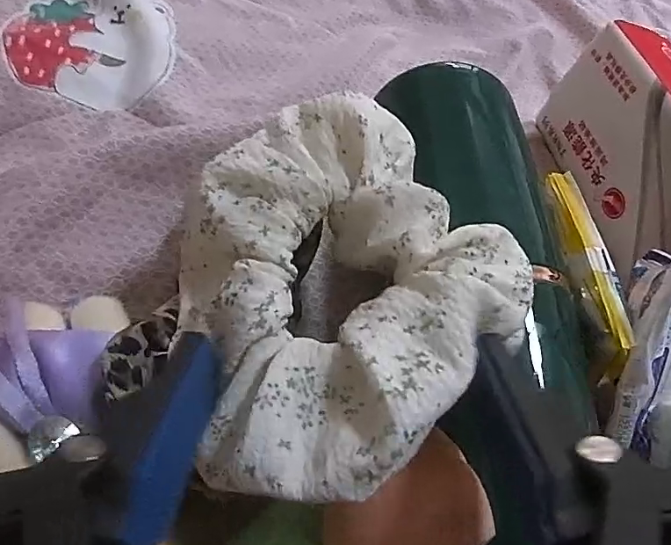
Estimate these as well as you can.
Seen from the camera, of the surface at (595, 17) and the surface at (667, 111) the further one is the surface at (595, 17).
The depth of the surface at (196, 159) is 0.189 metres.
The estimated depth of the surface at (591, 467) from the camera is 0.071 metres.
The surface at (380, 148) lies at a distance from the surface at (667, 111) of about 0.172 metres.
